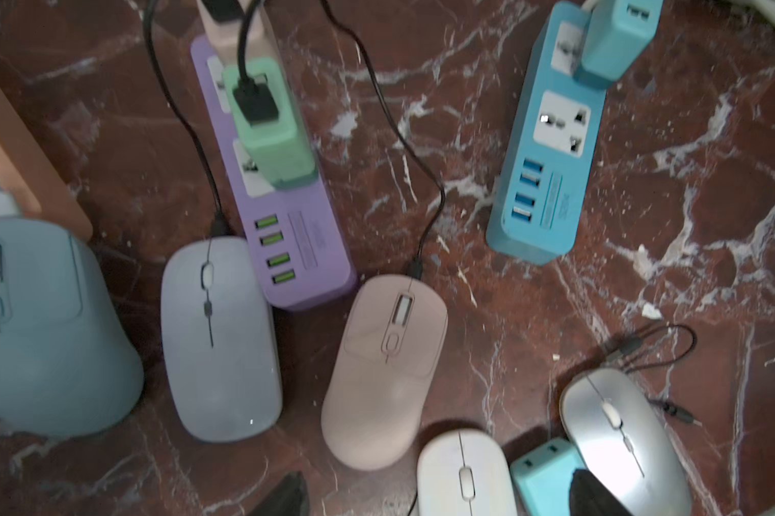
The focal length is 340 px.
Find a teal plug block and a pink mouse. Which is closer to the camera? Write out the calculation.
Teal plug block: at (275, 142), depth ≈ 15.4 cm
Pink mouse: at (398, 316), depth ≈ 19.9 cm
Compare the depths: 15.4 < 19.9
Answer: teal plug block
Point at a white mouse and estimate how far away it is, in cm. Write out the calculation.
Position in the image: (218, 324)
Edge pixels: (205, 241), (232, 440)
Size in pixels = √((232 − 205)² + (440 − 241)²) = 201 px
Actual size ≈ 10.9 cm
Depth = focal length × actual size ÷ size in pixels = 340 × 10.9 ÷ 201 = 18.4 cm
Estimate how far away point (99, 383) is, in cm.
18.0
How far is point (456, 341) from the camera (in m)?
0.231
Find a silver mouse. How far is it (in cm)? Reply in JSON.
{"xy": [612, 426], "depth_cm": 21.2}
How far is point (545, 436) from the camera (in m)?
0.230
